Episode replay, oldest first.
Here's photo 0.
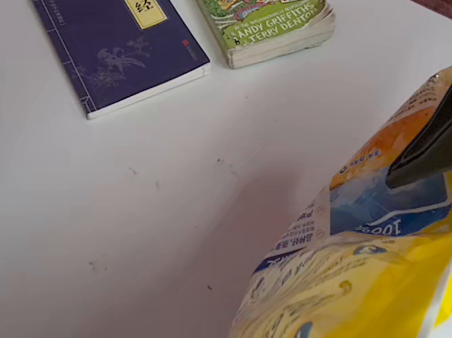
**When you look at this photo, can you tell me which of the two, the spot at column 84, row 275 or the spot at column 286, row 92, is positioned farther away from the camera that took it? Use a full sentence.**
Out of the spot at column 84, row 275 and the spot at column 286, row 92, the one further from the camera is the spot at column 286, row 92.

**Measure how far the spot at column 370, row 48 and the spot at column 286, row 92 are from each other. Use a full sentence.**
The real-world distance between the spot at column 370, row 48 and the spot at column 286, row 92 is approximately 13.0 cm.

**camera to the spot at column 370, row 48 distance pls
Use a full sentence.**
The spot at column 370, row 48 has a depth from the camera of 52.8 cm.

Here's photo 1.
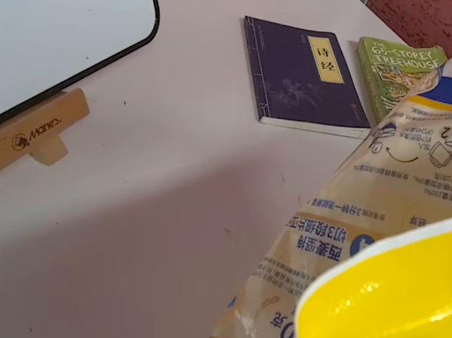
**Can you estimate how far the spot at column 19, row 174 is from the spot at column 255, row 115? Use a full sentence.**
As the crow flies, the spot at column 255, row 115 to the spot at column 19, row 174 is 21.7 cm.

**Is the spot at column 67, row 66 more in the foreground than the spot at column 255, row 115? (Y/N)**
Y.

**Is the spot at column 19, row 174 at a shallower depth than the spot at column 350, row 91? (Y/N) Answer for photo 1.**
Y.

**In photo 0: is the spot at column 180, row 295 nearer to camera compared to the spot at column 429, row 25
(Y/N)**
Y.

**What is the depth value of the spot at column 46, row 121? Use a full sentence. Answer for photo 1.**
From the lens, the spot at column 46, row 121 is about 34.2 cm away.

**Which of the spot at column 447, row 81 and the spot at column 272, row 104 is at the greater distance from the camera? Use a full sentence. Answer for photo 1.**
Given the spot at column 447, row 81 and the spot at column 272, row 104, the farther one from the lens is the spot at column 272, row 104.

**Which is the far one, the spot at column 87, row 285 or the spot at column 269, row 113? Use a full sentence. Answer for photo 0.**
Out of the spot at column 87, row 285 and the spot at column 269, row 113, the one further from the camera is the spot at column 269, row 113.

